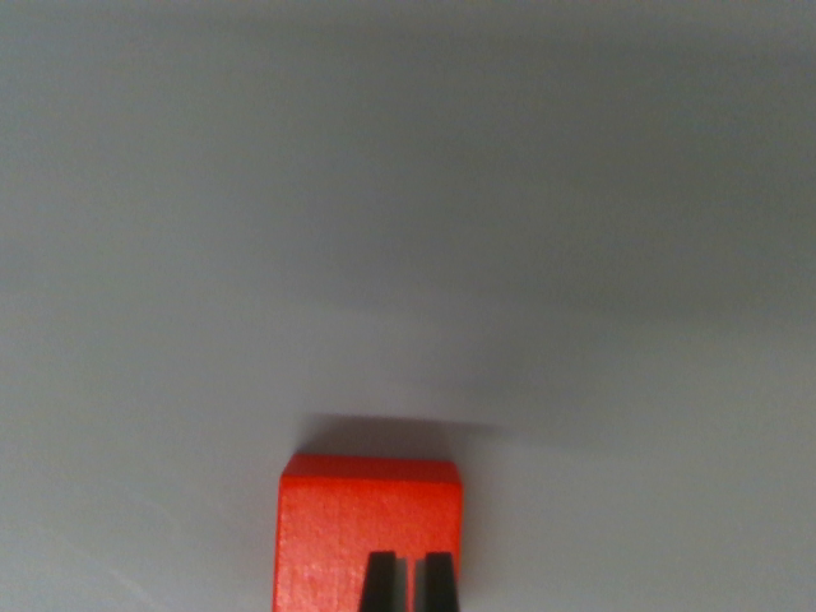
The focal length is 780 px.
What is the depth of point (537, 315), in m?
0.206
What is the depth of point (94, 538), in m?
0.208
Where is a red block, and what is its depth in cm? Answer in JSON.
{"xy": [344, 506], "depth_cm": 18.9}
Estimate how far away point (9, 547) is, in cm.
20.7
